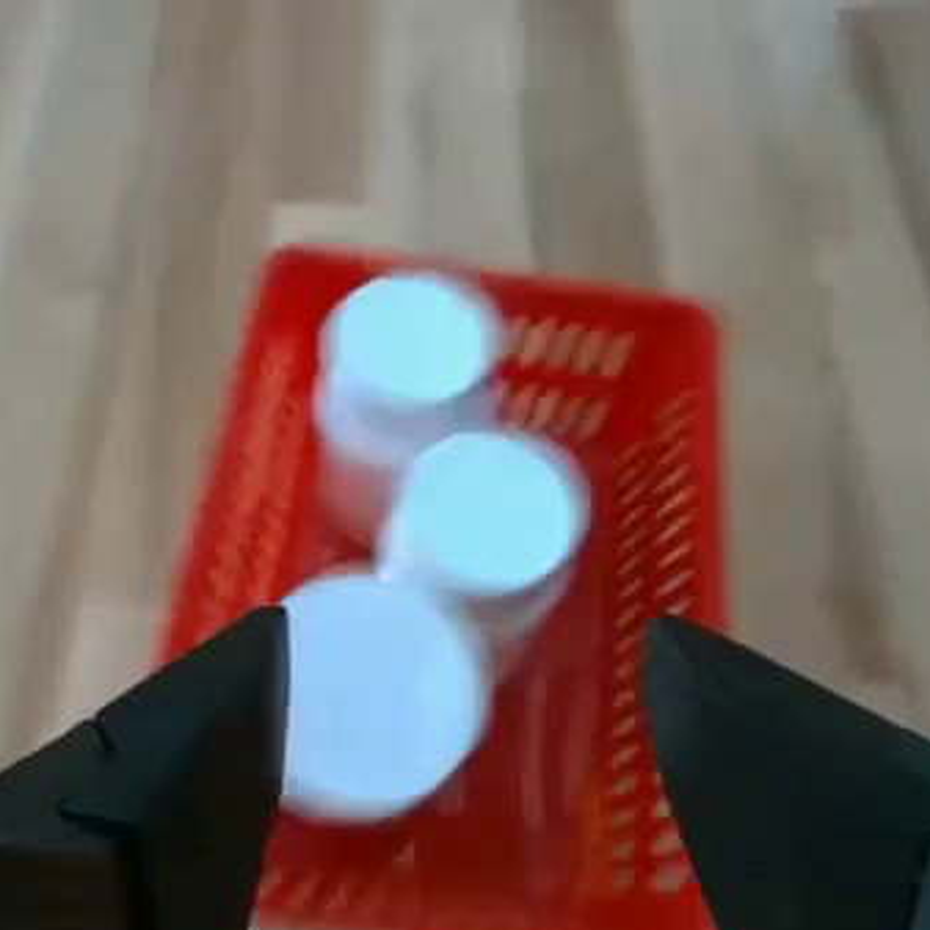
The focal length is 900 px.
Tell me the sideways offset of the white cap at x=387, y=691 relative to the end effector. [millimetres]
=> left 12 millimetres
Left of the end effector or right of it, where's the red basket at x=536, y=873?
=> right
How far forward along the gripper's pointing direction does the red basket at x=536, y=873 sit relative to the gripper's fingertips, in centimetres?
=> around 7.3 centimetres
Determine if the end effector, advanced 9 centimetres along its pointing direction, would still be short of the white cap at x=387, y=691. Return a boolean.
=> false
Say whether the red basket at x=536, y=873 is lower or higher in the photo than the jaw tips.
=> lower
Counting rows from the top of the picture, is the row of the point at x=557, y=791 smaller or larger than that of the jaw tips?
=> larger
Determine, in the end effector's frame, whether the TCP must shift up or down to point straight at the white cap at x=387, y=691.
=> down
